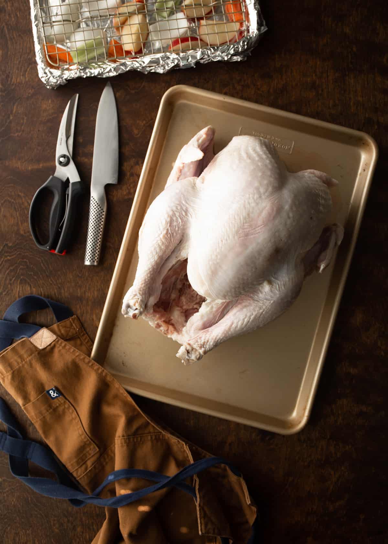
Along the camera's viewing axis, the kitchen scissors near (60, 188) is 824 millimetres out.
As the crow flies, the kitchen scissors near (60, 188) to the raw turkey near (230, 243) is 315 millimetres.
From where the picture was taken, the point at (335, 421) is about 845 millimetres away.
The rimmed baking sheet near (265, 352) has a depth from the camera of 829 millimetres.
From the viewpoint of this photo, the celery piece near (88, 51) is 811 millimetres away.
